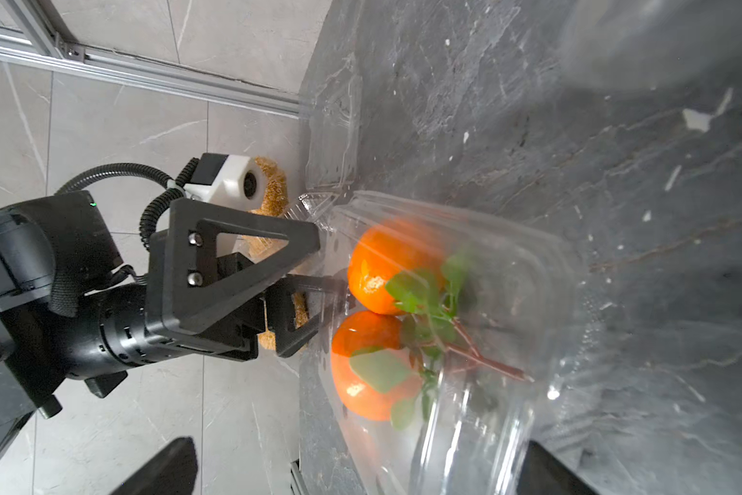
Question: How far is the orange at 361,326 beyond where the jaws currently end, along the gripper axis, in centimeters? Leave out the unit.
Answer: 9.9

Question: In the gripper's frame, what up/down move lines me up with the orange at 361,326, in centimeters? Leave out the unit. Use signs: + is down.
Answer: 2.9

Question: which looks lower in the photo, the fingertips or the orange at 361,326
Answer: the fingertips

